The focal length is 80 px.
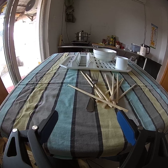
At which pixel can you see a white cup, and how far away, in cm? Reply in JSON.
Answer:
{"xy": [121, 62], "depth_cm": 36.4}

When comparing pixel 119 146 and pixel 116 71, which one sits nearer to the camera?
pixel 119 146

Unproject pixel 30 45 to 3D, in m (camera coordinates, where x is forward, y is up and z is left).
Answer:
(1.452, 0.968, 1.315)

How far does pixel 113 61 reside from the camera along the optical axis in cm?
52.3

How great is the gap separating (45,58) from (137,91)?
1.39 meters

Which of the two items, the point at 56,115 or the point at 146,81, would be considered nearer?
the point at 56,115

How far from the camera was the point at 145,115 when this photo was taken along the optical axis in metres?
0.16

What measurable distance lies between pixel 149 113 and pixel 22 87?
447 mm

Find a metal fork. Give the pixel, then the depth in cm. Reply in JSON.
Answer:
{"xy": [93, 90], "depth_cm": 24.2}

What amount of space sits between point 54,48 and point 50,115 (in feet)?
4.80

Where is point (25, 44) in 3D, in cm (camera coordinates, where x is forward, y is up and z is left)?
(155.4, 110.6, 160.3)

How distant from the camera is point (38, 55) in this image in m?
1.19

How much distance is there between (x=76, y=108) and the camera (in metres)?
0.18

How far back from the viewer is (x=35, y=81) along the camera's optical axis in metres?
0.28

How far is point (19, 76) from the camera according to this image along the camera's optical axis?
0.74 metres

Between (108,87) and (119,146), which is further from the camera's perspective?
(108,87)

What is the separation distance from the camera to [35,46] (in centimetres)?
110.0

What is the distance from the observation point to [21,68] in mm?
2196

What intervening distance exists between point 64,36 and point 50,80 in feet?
5.10

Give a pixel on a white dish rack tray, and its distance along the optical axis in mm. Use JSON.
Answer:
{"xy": [83, 67], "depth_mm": 373}
